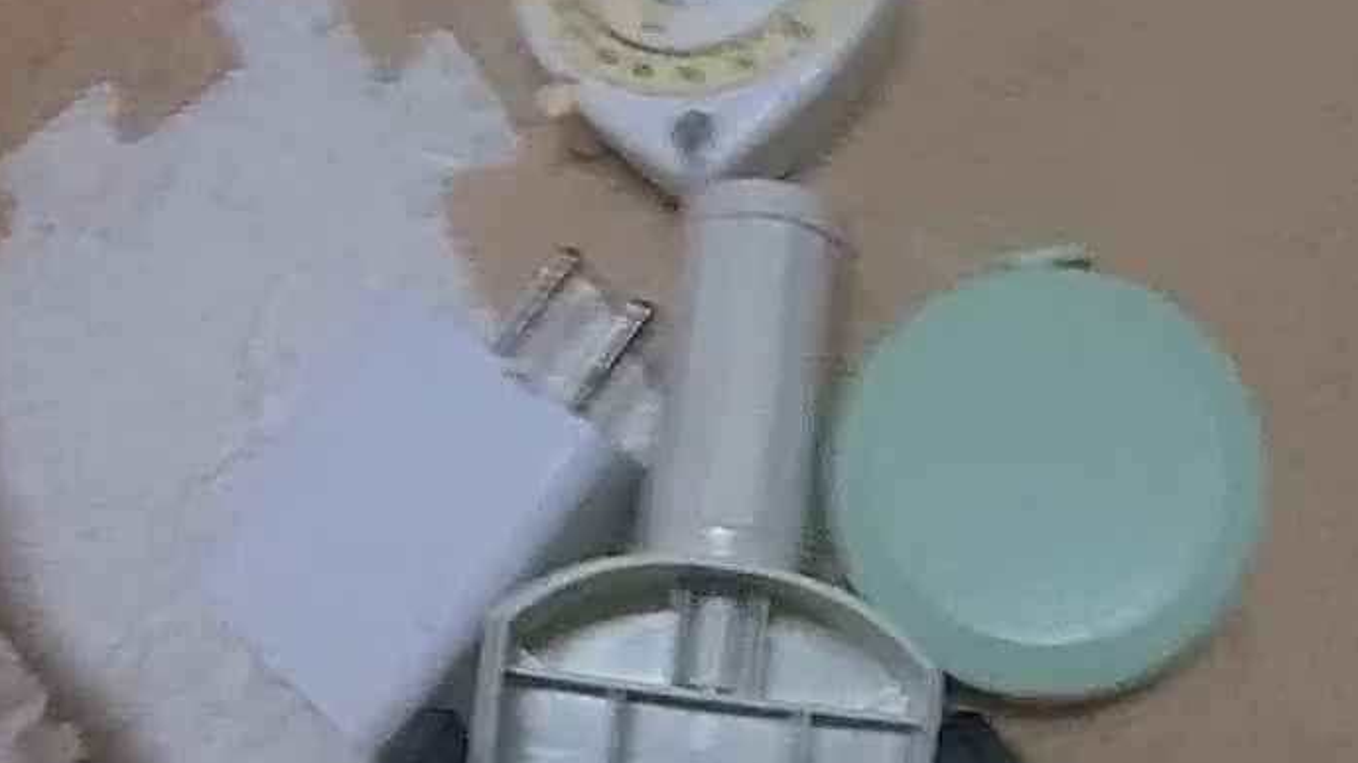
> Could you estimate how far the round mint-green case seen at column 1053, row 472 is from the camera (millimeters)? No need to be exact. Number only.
162
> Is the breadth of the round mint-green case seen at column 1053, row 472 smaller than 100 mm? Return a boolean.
true
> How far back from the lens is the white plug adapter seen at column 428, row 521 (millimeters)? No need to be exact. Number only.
167
